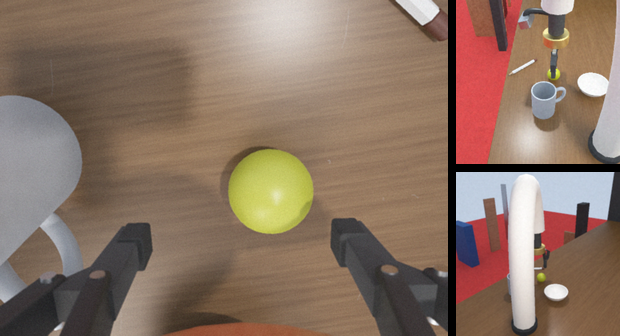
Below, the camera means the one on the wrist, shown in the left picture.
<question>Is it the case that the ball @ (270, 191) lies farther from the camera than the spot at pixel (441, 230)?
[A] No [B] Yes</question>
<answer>A</answer>
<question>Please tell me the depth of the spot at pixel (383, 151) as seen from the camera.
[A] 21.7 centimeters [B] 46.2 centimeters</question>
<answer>A</answer>
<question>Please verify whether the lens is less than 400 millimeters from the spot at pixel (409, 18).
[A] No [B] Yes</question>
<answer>B</answer>
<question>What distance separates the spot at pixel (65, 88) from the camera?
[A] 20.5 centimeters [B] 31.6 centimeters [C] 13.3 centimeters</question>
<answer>A</answer>
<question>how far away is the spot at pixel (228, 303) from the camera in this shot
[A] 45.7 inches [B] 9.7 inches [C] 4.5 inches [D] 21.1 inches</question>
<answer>B</answer>
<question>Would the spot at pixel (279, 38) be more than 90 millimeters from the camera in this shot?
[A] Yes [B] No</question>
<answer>A</answer>
